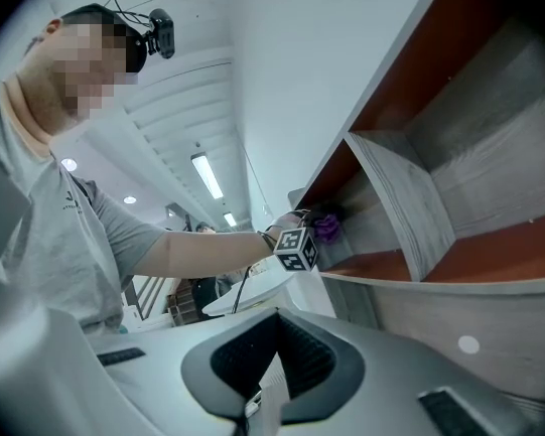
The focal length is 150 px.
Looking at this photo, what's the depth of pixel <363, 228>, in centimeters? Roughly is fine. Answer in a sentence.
Measured from the camera, pixel <363, 228> is 36 centimeters away.
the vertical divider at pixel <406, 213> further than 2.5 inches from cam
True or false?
True
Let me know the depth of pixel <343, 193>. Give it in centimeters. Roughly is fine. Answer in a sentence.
The depth of pixel <343, 193> is 40 centimeters.
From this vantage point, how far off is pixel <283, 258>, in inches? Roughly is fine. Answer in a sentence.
The camera is separated from pixel <283, 258> by 12 inches.
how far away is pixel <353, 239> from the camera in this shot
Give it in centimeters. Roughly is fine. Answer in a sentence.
The z-distance from the camera to pixel <353, 239> is 41 centimeters.
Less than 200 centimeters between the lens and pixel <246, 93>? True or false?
True
